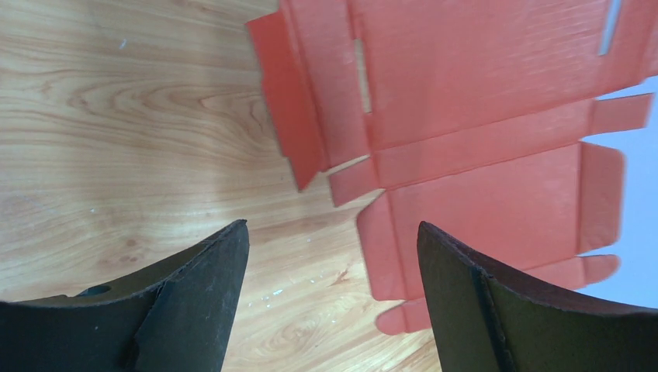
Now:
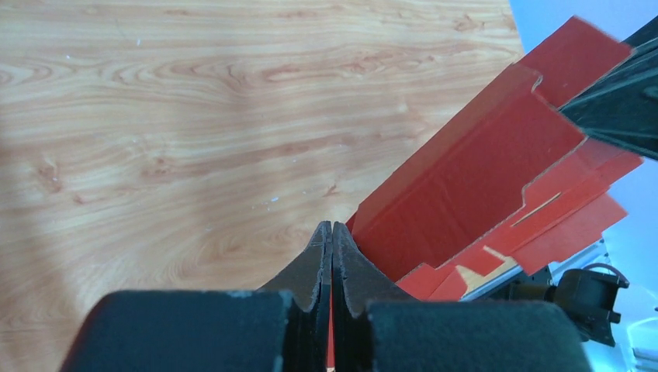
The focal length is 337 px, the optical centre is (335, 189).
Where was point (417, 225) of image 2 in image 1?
moved
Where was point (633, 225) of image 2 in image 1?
hidden
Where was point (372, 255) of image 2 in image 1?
moved
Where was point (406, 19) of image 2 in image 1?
hidden
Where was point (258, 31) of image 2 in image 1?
hidden
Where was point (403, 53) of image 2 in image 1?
hidden
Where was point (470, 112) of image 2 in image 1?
moved
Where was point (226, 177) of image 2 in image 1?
hidden
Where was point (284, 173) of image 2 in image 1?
[294, 256]
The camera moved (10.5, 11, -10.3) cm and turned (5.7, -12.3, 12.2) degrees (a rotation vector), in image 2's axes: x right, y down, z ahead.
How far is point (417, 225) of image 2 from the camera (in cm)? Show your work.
Match in image 1: it moved, so can't triangulate
Depth by eye ≈ 11.1 cm
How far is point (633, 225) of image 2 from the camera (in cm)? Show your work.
Match in image 1: hidden, so can't triangulate
Depth by eye ≈ 64.0 cm
